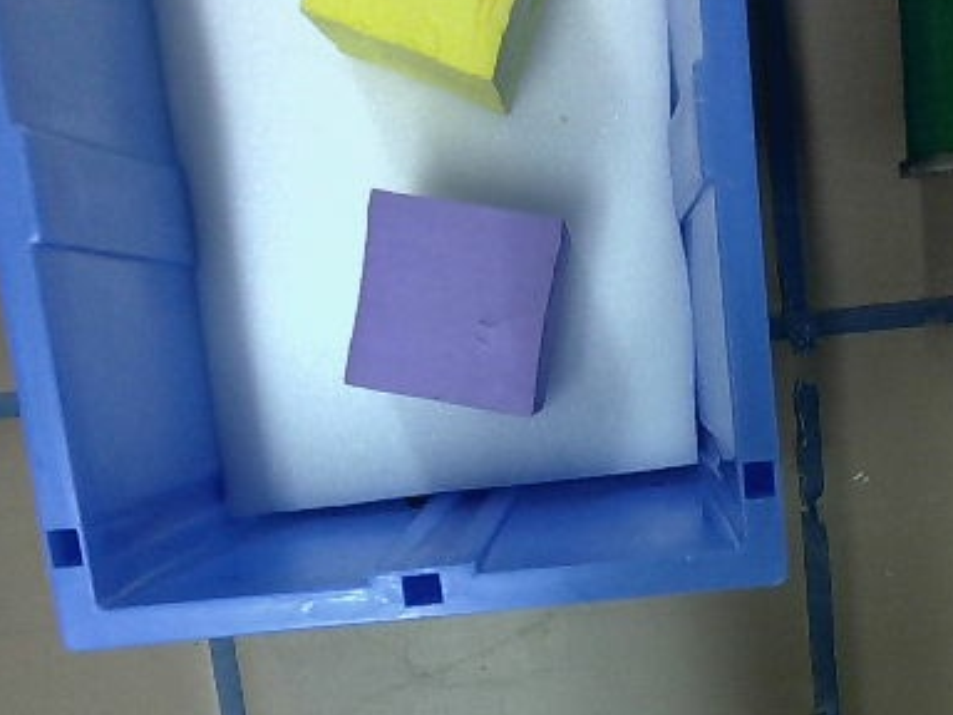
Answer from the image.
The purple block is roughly 5.7 centimetres across.
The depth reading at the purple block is 34.5 centimetres.
